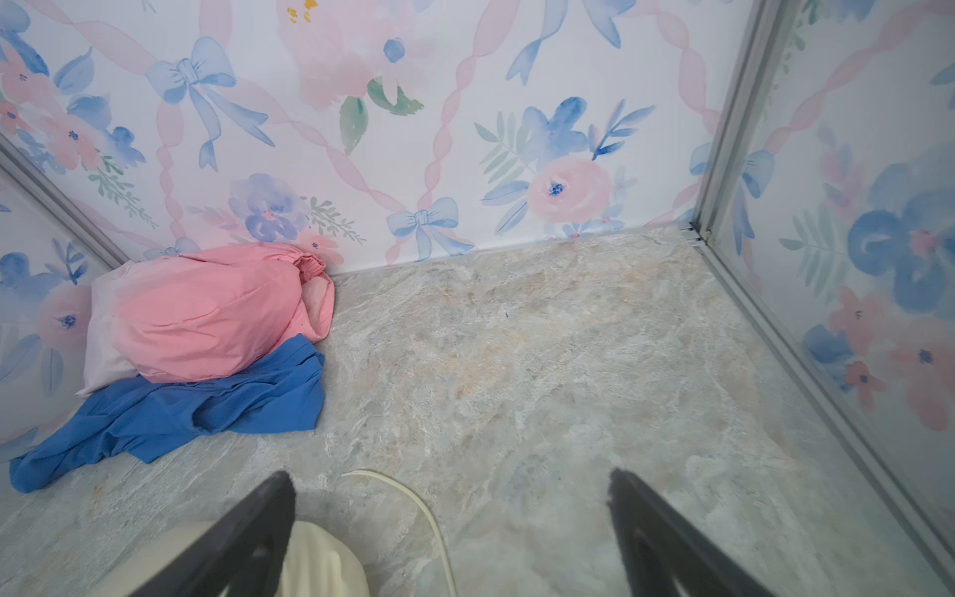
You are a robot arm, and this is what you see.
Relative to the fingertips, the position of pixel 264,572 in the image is lower.
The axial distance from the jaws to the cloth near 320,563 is 0.11m.
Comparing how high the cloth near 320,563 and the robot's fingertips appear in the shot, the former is lower.
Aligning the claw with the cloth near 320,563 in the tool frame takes 0.12m left and 0.25m down.
